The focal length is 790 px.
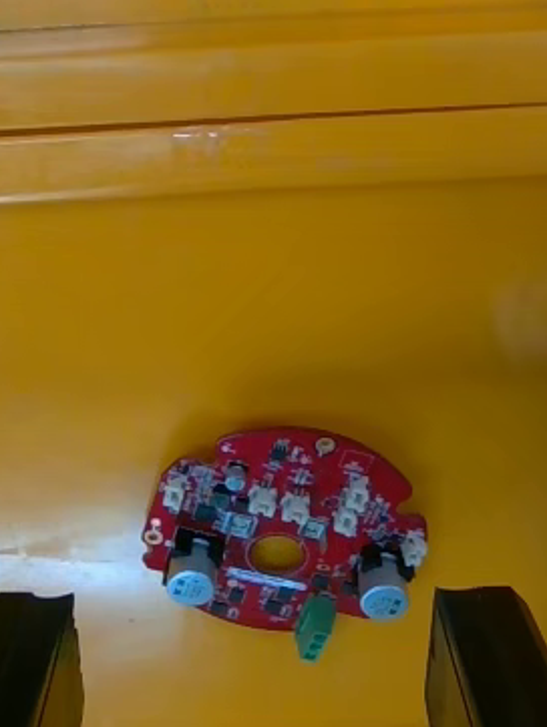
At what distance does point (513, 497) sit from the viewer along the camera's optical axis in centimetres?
28.4

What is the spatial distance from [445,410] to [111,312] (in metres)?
0.114

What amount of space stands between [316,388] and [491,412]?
5.9cm

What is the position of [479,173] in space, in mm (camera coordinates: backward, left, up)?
(-170, -45, 42)

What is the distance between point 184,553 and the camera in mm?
268

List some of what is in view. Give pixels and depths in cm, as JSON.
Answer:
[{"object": "board", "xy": [280, 551], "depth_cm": 28.2}]

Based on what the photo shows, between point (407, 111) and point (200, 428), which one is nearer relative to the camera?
point (407, 111)

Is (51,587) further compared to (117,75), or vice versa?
(51,587)

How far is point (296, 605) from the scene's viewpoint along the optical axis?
0.292 meters

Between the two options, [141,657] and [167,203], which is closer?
[167,203]

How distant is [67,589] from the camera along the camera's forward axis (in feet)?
0.963

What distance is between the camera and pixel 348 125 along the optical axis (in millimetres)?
164

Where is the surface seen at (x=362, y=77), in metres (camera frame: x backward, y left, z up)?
(-0.160, -0.019, 0.060)

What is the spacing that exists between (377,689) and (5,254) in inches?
8.36

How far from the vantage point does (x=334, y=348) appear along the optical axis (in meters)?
0.256

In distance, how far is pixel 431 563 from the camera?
294 millimetres

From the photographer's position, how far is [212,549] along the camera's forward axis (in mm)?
273

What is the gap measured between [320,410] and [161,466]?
0.186 feet
